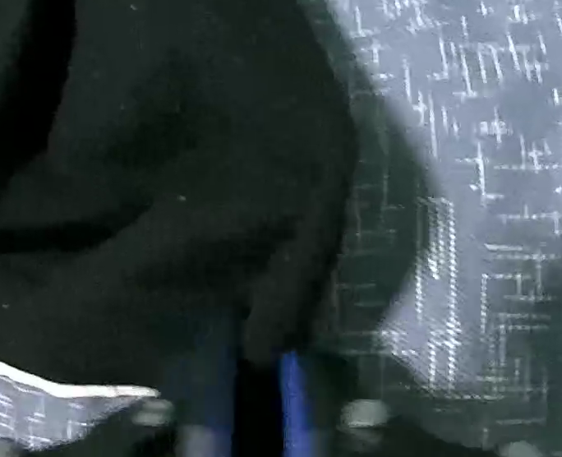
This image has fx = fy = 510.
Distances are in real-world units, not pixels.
spatial distance the point at [226, 66] to the point at [341, 294]: 0.075 meters
depth of the point at [226, 66]: 0.147 meters
the point at [249, 159] depth value: 0.144 meters
